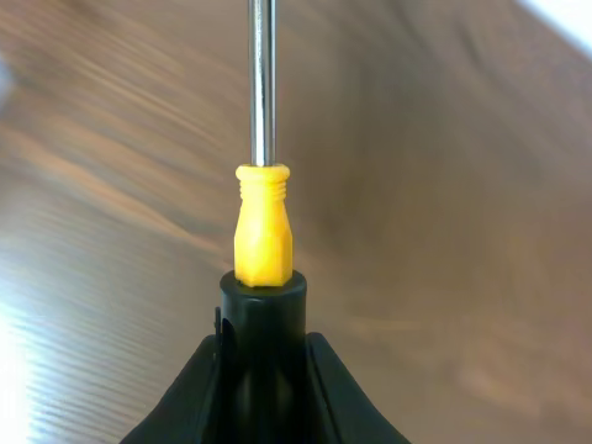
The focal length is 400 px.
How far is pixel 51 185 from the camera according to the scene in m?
0.25

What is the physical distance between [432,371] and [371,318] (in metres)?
0.07

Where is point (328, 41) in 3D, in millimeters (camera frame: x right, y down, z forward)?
(25, -144, 321)

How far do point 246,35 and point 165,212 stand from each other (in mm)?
147

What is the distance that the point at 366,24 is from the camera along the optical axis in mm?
334

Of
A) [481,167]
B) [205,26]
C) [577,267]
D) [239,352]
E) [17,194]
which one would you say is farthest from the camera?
[577,267]

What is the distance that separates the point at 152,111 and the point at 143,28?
0.196 feet

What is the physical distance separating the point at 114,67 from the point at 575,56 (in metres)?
0.42

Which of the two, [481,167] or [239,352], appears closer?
[239,352]

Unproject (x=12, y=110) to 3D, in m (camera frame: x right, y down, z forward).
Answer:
(-0.184, -0.073, 0.242)

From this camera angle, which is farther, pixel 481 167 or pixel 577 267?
pixel 577 267

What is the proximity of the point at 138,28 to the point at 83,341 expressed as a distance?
8.56 inches

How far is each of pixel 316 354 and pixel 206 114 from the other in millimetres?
240

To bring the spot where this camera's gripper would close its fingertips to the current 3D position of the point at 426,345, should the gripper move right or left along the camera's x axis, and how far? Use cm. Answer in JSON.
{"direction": "right", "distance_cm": 11.4}

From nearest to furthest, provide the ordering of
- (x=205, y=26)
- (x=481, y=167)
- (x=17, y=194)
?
(x=17, y=194)
(x=205, y=26)
(x=481, y=167)

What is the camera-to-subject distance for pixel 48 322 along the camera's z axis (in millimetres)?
242

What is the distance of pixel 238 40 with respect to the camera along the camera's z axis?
0.971 feet

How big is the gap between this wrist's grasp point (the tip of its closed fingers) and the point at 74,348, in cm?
20.9

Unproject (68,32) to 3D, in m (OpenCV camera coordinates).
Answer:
(-0.154, -0.129, 0.255)

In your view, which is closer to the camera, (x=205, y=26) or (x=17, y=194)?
(x=17, y=194)

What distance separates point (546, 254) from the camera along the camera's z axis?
38.4cm

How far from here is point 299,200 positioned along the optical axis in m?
0.30

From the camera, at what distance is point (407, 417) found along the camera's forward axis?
326mm

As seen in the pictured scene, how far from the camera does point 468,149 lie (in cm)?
36.1

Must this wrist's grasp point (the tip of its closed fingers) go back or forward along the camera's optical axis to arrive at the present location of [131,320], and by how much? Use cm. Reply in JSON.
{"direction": "forward", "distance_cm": 16.5}

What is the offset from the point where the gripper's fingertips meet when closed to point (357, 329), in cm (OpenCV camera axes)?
(5.5, 4.9, 22.1)

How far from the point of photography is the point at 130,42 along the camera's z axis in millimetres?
269
